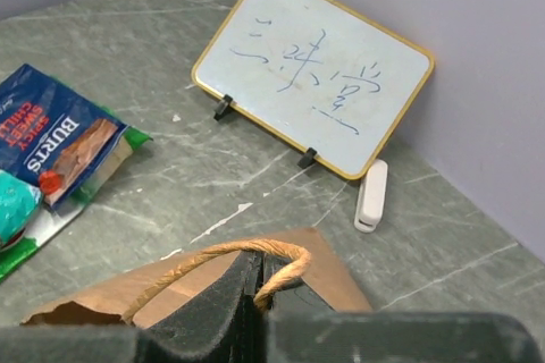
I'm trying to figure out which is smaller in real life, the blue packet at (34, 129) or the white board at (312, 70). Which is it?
the blue packet

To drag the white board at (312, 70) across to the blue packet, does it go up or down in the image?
down

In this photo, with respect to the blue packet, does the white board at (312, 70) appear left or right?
right

